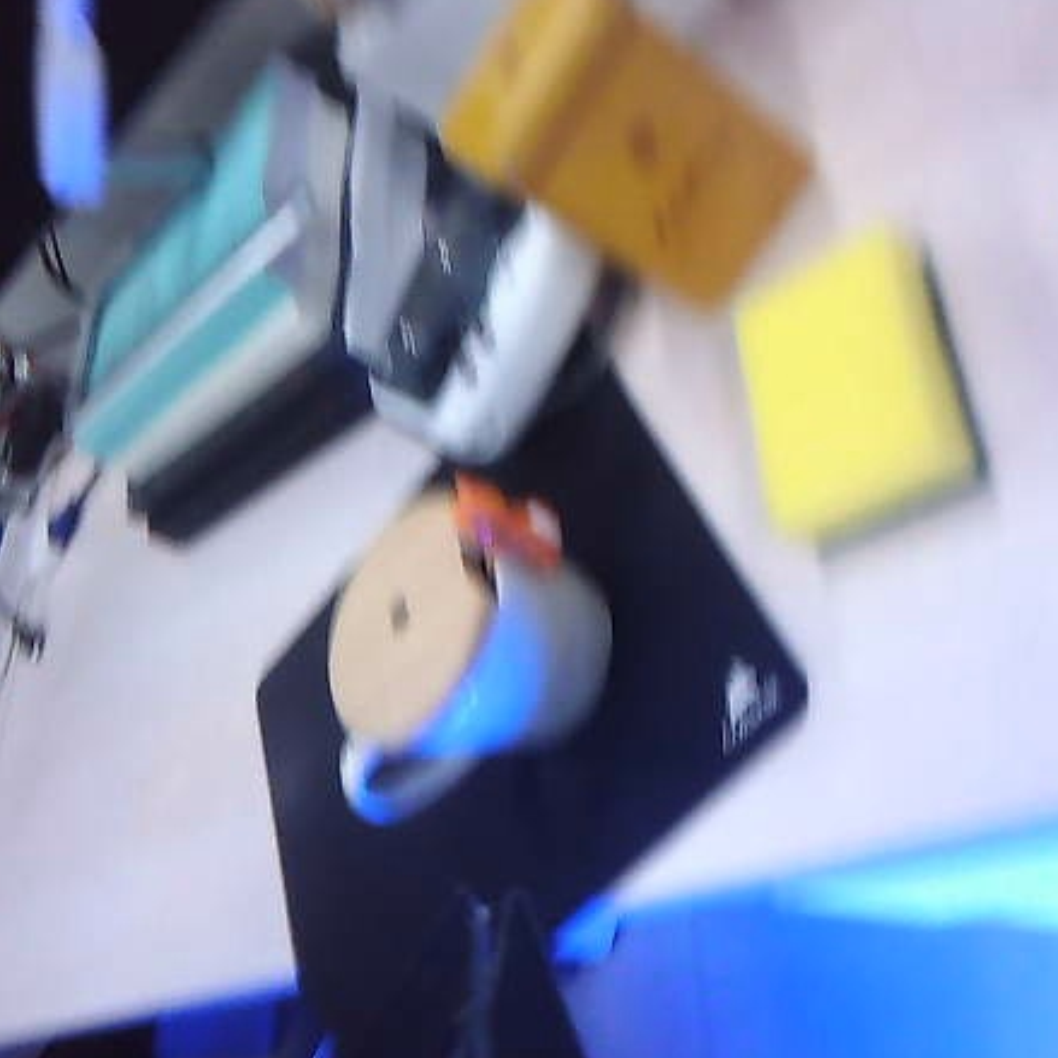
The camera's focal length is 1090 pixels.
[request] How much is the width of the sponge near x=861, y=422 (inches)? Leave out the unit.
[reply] 2.8
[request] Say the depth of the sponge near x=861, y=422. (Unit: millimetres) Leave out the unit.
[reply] 367
